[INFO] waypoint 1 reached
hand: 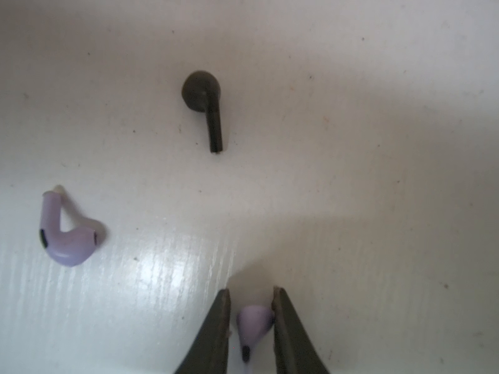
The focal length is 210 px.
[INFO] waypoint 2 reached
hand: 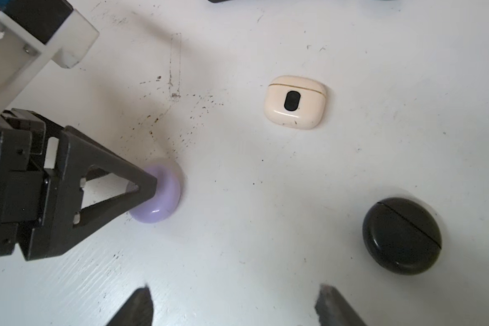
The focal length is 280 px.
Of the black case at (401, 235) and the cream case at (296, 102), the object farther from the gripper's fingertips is the cream case.
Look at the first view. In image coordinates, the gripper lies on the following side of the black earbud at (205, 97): right.
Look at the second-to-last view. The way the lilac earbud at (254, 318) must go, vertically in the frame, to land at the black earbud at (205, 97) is up.
